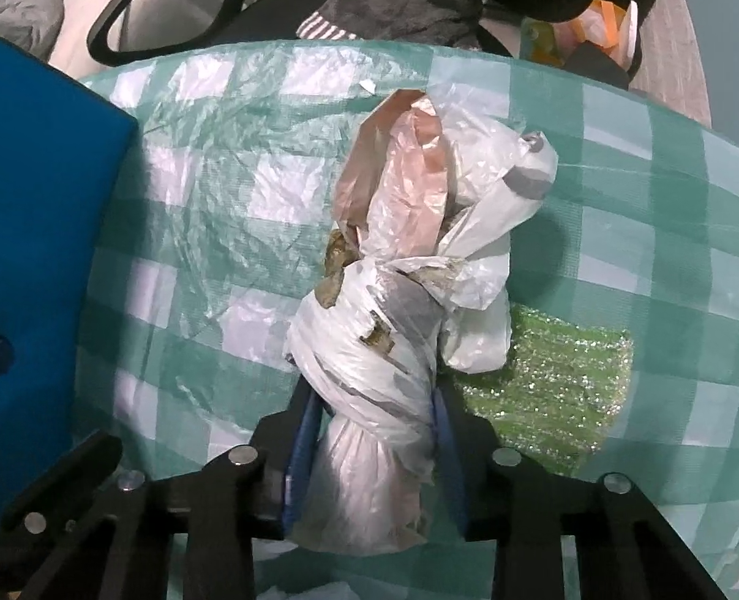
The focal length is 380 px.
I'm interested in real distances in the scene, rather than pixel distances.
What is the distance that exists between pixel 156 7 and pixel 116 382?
98.7 cm

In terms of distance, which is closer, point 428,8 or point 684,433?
point 684,433

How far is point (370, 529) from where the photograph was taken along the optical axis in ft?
0.289

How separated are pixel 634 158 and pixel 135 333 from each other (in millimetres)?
255

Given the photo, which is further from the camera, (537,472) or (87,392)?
(87,392)

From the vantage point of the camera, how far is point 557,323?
125 mm

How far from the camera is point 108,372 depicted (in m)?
0.173

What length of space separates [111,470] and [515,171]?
161 mm

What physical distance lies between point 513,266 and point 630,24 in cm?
64.2

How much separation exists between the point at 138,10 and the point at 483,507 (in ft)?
3.561

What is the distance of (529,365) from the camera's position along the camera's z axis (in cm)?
12.2

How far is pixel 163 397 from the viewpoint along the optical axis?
6.47 inches

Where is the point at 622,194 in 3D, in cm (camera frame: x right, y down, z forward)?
(10.6, -4.4, 12.9)

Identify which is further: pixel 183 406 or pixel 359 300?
pixel 183 406

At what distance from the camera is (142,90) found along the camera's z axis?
0.179m

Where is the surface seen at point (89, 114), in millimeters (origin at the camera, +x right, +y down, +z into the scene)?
(-150, -97, 142)

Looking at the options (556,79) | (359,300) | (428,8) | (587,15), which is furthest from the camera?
(587,15)

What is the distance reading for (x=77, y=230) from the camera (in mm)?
162

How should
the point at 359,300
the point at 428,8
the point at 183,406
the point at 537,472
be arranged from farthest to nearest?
the point at 428,8
the point at 183,406
the point at 359,300
the point at 537,472

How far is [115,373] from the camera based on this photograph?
0.172 metres

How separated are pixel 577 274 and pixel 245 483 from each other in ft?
0.437

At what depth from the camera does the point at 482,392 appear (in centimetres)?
12.3

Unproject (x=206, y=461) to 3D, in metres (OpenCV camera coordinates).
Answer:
(-0.079, 0.078, 0.158)
